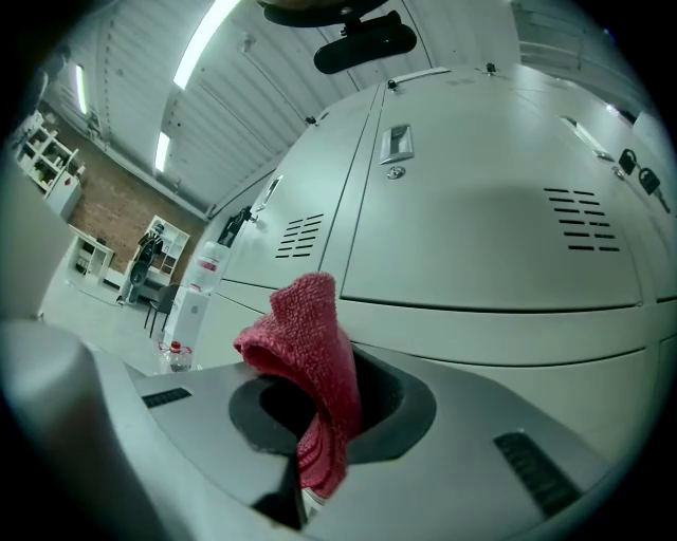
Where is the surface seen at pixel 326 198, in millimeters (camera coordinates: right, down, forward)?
(-17, -95, 205)

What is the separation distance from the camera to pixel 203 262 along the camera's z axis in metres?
1.043

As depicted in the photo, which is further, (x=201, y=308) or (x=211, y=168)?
(x=211, y=168)

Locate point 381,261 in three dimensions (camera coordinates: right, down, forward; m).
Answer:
(0.034, -0.005, 0.126)

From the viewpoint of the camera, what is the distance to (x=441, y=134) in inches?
5.84

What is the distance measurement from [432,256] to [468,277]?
0.095ft

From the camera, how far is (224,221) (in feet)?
10.534

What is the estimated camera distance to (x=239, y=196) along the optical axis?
263.2cm

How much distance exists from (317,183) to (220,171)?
324.5 cm

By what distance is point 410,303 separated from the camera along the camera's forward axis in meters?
0.102

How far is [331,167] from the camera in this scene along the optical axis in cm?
23.9

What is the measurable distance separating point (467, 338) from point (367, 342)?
6.4 cm

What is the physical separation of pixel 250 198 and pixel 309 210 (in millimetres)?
3198

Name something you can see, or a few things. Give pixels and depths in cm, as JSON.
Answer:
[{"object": "locker doors", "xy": [476, 231], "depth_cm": 9.4}, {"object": "cloth", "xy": [307, 370], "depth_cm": 5.5}]

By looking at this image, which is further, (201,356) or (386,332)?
(201,356)

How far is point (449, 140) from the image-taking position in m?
0.139

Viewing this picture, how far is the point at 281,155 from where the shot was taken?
2.037 meters

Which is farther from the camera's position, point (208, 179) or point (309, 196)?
point (208, 179)
